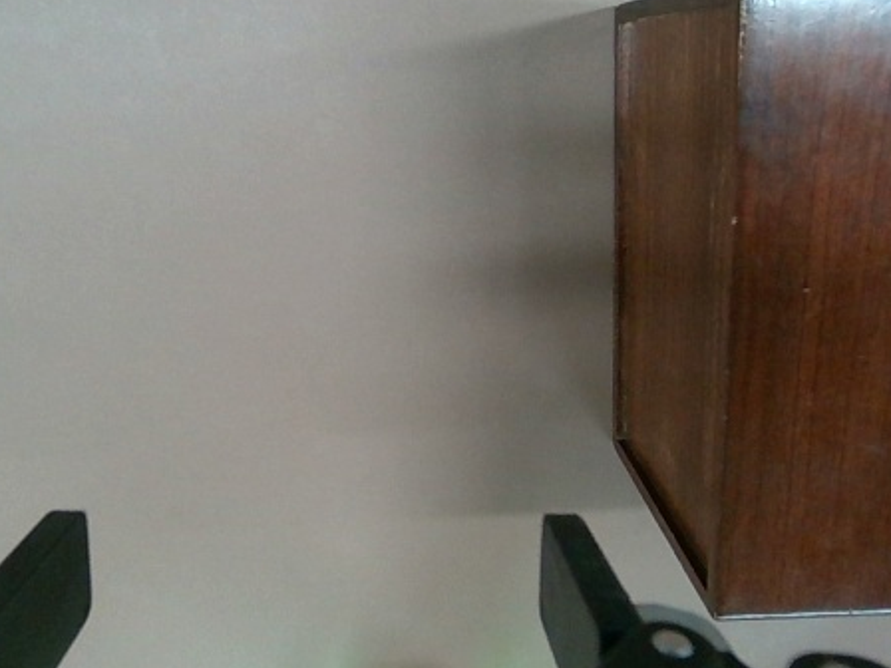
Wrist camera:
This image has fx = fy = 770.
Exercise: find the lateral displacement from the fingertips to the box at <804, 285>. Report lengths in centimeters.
23.0 centimeters to the right
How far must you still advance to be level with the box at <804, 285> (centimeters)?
~22.0 centimeters
